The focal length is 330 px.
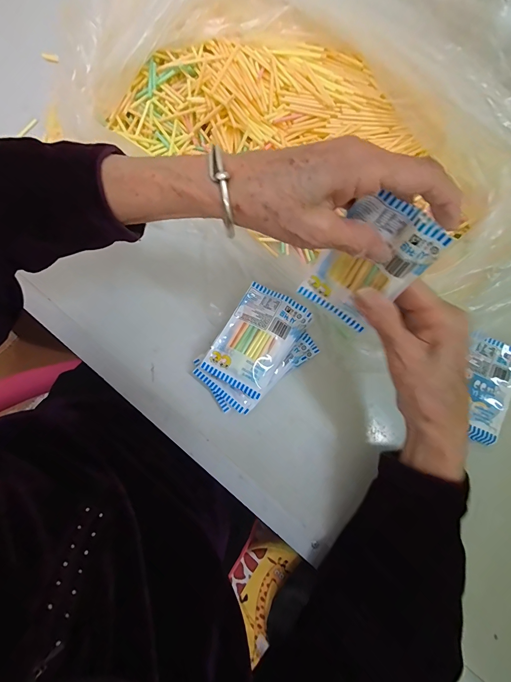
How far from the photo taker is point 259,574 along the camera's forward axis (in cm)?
63.7

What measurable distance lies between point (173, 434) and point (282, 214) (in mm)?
253

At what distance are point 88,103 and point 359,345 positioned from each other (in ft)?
1.258

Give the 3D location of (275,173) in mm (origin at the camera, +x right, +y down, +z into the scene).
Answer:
(10, -89, 177)

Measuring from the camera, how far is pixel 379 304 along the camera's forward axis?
22.4 cm

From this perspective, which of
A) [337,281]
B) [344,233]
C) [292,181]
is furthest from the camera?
[337,281]

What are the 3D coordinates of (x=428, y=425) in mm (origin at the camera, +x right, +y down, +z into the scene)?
(117, 57, 224)

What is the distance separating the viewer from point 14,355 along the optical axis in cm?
63.9

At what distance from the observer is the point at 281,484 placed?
13.39 inches

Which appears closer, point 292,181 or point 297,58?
point 292,181

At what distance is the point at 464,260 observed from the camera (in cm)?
31.5

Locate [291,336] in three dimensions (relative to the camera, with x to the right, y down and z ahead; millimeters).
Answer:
(36, -4, 331)

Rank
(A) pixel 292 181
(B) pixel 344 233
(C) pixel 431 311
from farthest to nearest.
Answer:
(C) pixel 431 311, (B) pixel 344 233, (A) pixel 292 181

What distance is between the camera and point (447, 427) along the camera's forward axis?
0.220m

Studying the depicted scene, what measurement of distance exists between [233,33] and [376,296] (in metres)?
0.355

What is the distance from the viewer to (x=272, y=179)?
17.8cm

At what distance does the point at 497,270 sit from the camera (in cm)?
31.6

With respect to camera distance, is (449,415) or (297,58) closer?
(449,415)

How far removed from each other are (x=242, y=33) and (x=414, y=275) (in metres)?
0.345

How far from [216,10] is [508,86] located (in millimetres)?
312

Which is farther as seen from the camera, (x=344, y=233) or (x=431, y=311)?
(x=431, y=311)

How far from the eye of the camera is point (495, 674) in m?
0.335

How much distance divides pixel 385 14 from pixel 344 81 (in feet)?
0.233
